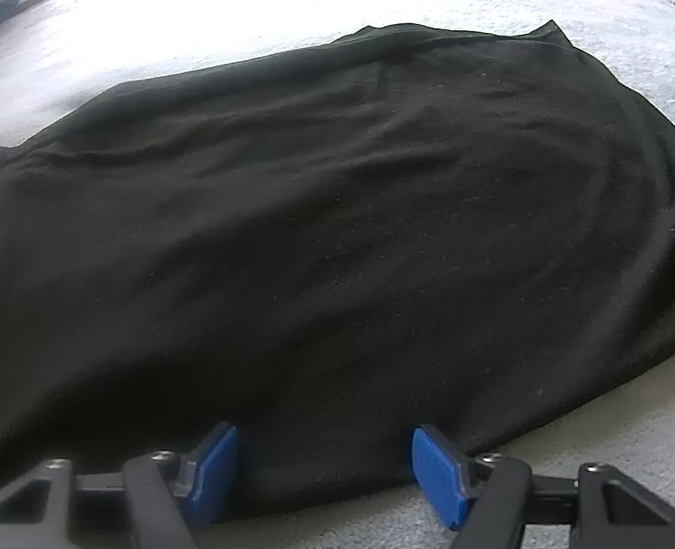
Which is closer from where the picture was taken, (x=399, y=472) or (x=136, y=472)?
(x=136, y=472)

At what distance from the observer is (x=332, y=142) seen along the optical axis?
241 millimetres

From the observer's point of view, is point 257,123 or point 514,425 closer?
point 514,425

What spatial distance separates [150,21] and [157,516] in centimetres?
48.2

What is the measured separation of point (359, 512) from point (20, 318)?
0.543 ft

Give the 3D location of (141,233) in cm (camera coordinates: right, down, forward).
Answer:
(-8.8, -2.0, 20.6)

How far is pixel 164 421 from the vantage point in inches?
6.09

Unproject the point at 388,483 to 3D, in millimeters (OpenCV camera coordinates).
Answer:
(17, 66, 142)

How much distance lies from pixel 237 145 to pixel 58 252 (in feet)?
0.348

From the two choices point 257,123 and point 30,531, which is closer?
point 30,531

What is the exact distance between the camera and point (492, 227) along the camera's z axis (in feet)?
0.654

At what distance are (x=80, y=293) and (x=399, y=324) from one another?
134 mm

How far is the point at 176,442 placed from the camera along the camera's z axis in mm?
152

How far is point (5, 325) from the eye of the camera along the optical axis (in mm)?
180

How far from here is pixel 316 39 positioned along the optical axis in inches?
13.60

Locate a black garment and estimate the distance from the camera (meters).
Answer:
[321, 217], 0.206 meters

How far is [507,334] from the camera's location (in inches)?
6.69

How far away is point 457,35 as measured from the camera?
0.308 metres
